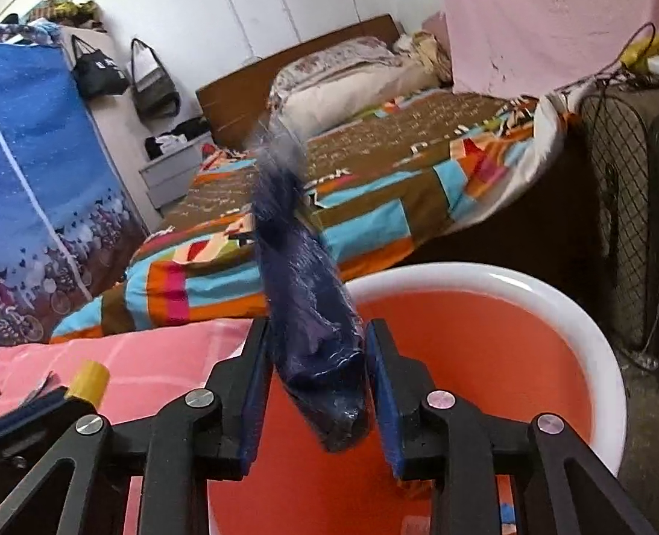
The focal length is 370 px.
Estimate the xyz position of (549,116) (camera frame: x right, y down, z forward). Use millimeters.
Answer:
(379, -245, 512)

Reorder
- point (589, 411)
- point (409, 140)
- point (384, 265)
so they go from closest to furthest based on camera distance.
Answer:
1. point (589, 411)
2. point (384, 265)
3. point (409, 140)

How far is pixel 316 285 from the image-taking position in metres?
0.107

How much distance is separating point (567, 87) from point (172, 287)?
0.827 meters

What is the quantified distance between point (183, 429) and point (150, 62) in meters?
2.772

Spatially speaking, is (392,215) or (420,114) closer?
(392,215)

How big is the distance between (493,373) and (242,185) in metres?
1.309

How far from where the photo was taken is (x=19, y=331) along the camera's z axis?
0.859 meters

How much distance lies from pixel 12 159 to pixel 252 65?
1665 mm

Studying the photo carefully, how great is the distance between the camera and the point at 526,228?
0.557 m

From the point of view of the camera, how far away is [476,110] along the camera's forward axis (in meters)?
1.037

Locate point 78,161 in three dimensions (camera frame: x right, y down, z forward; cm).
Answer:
(-117.6, -47.5, 139.8)

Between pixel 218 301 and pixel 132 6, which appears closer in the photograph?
pixel 218 301

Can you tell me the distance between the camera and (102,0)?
6.039ft

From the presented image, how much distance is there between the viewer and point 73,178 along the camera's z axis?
133.1 cm

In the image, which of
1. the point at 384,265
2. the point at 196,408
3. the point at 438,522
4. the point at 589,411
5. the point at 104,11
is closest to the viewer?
the point at 438,522

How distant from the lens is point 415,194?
573 millimetres

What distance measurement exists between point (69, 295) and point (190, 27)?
2009mm

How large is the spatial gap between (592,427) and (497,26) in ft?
4.578

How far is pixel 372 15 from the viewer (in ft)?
6.868

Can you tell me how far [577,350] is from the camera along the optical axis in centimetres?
18.2

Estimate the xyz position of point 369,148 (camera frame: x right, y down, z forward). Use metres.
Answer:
(0.131, -0.376, 1.133)

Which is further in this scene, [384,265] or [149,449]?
[384,265]
